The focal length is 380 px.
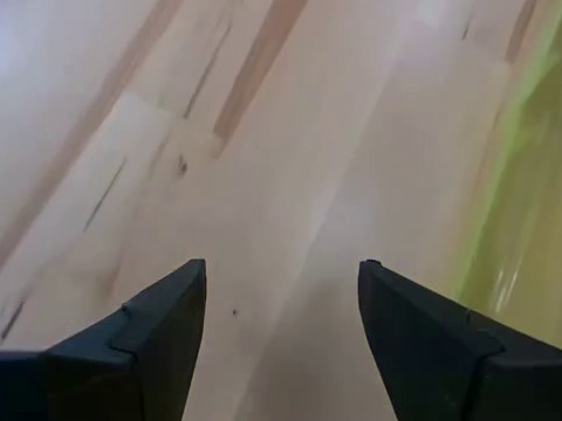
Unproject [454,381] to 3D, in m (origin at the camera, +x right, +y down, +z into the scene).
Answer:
(0.030, 0.030, 0.067)

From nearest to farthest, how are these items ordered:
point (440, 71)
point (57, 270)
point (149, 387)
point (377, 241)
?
point (149, 387) < point (57, 270) < point (377, 241) < point (440, 71)

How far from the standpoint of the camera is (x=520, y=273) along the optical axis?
0.142 m

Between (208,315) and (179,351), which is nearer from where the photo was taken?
(179,351)

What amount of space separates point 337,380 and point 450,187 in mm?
81

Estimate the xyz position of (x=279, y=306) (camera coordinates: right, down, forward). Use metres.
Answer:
(-0.001, 0.032, 0.125)

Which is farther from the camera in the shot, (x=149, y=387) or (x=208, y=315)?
(x=208, y=315)

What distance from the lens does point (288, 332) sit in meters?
0.123

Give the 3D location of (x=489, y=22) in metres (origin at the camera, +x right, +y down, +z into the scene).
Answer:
(0.091, -0.082, 0.171)

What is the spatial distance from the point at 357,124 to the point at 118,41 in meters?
0.096

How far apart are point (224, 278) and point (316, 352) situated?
3.8 centimetres

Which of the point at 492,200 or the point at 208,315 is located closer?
the point at 208,315

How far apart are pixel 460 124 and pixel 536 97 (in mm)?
39

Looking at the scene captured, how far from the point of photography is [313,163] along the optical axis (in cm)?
14.0

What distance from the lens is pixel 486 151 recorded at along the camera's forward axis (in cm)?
15.4

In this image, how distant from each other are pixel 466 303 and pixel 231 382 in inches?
3.35

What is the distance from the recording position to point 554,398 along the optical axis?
0.049 m

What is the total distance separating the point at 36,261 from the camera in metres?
0.115

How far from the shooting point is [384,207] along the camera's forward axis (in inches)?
5.52

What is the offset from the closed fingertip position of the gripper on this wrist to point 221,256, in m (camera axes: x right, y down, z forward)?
(-0.022, -0.005, 0.016)

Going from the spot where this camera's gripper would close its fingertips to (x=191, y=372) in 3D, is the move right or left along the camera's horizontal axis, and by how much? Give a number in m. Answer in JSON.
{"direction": "left", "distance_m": 0.024}

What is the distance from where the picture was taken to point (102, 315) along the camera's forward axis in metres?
0.115

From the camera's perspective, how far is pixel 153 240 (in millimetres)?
124

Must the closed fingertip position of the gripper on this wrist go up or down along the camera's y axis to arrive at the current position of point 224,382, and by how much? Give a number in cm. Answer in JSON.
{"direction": "down", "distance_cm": 3.4}

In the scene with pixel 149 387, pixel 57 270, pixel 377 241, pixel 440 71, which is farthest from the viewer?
pixel 440 71

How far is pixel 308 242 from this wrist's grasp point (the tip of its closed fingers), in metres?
0.025

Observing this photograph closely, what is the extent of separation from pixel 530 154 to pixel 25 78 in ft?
0.640
